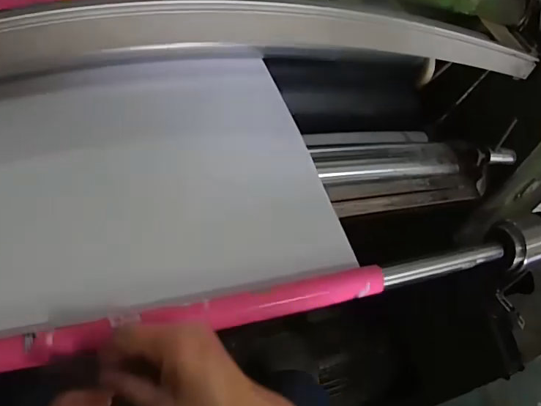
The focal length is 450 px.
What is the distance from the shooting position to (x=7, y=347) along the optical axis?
28.2 cm

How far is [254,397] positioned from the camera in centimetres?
28.5

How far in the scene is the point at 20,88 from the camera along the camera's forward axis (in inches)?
17.78

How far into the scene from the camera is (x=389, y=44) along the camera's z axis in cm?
47.4

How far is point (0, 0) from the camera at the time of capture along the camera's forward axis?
66.6 cm

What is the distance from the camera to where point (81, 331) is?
305 mm

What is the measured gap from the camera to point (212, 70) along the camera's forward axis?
551mm
